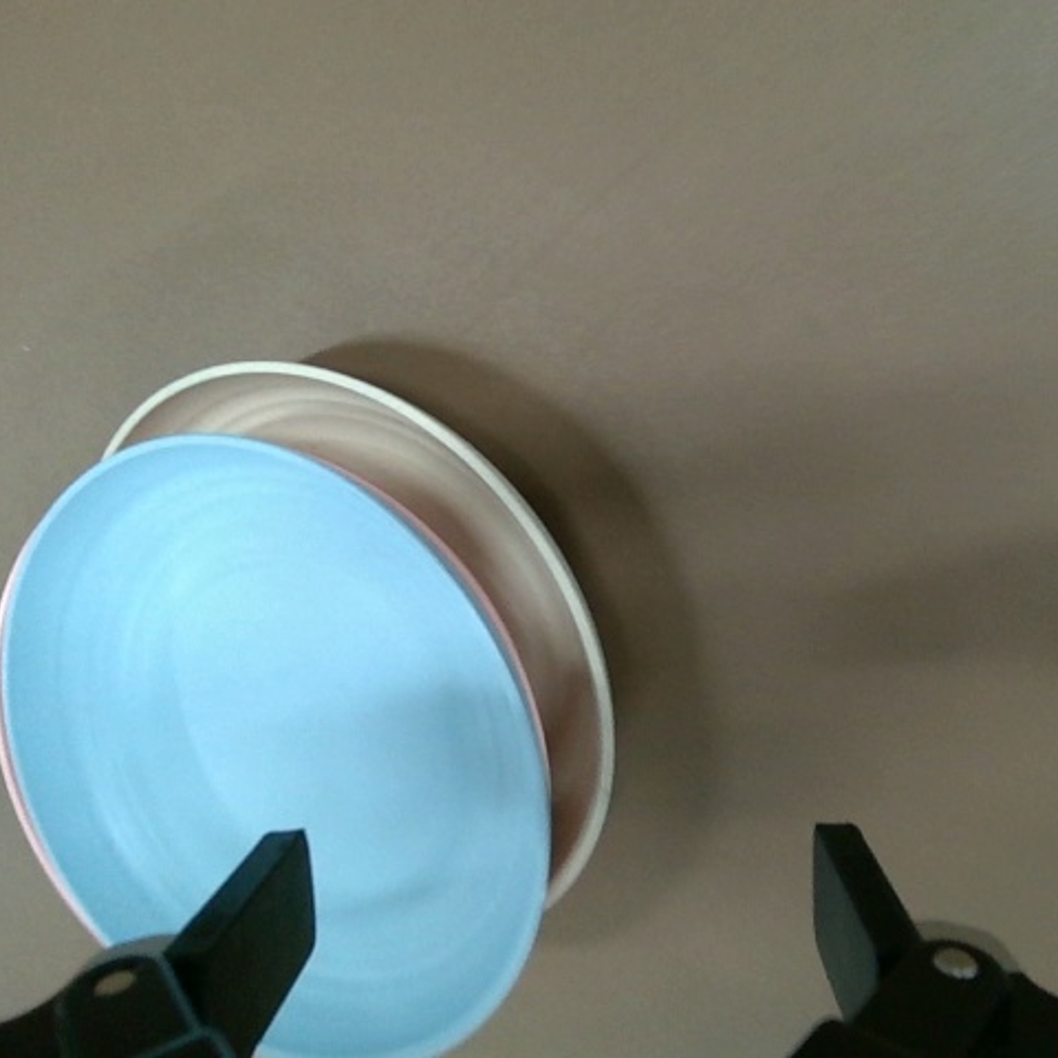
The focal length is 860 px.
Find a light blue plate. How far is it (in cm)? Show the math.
Location: (245, 655)
Opposite edges: (20, 576), (541, 910)
Apparent size = √((541 - 20)² + (910 - 576)²) = 619 px
Real size ≈ 18.5 cm
Depth = focal length · real size / apparent size = 860 · 18.5 / 619 = 25.7 cm
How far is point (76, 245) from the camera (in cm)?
28.5
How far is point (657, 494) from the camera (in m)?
0.24
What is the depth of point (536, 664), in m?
0.24
